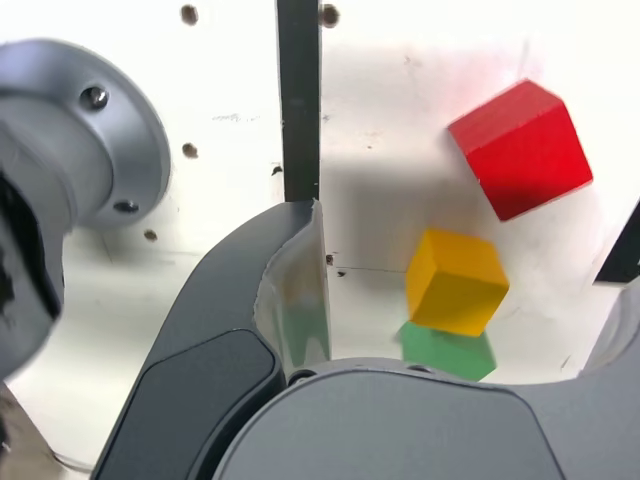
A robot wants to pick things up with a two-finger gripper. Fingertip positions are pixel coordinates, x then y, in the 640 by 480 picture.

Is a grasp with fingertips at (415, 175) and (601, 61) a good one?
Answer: Yes

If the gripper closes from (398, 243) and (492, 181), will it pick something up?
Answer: No

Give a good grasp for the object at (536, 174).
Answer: [[447, 175], [578, 103]]

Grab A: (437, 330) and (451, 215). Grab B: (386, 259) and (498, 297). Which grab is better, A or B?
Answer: B

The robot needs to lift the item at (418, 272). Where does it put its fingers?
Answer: [[382, 263], [511, 282]]

